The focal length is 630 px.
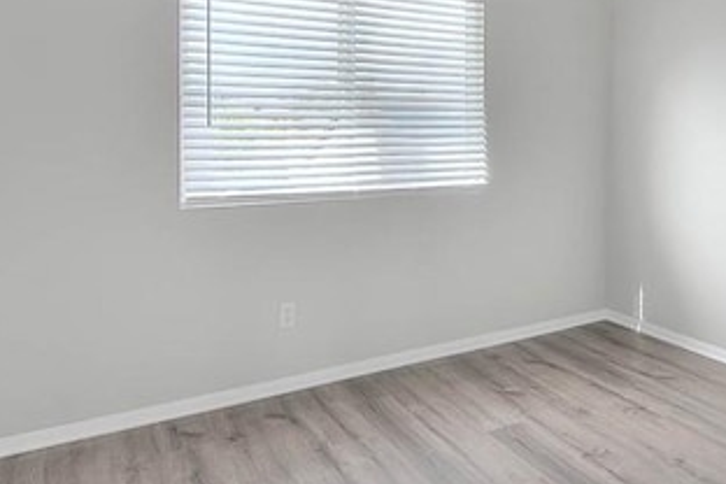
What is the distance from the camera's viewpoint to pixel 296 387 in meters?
3.36

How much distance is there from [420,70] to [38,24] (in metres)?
1.67

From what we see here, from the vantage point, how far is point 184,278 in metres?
3.09

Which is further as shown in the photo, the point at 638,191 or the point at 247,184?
the point at 638,191

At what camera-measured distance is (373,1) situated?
3.21 meters

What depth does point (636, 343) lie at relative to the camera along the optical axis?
3.62m

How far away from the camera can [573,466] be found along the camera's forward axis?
2.44 meters

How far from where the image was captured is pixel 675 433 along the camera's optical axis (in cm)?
257

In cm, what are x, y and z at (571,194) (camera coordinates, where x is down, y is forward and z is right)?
(-30, 388, 134)

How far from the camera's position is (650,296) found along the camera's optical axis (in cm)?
371

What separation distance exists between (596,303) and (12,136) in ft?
10.7

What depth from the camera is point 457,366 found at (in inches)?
138

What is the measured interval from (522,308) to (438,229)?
2.58 ft

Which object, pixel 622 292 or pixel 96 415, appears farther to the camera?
pixel 622 292

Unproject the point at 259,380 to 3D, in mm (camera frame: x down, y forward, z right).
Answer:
(621, 3292, -435)

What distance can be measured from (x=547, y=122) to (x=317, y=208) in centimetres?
153

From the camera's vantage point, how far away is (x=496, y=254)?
146 inches

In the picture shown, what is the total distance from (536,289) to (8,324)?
2.58 metres

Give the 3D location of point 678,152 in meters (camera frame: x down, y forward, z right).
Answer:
(-0.51, 3.37, 1.84)

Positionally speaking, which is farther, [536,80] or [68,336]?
[536,80]

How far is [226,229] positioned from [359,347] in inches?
36.2
